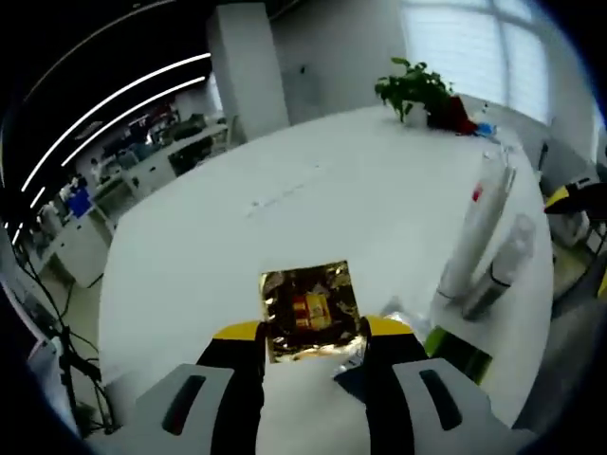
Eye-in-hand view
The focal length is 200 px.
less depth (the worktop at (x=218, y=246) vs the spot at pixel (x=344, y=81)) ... the worktop at (x=218, y=246)
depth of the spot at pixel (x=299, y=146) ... 71.2 cm
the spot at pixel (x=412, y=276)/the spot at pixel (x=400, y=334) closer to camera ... the spot at pixel (x=400, y=334)
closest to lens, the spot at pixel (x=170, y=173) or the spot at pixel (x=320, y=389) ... the spot at pixel (x=320, y=389)
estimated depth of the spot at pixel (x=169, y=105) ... 350.0 cm
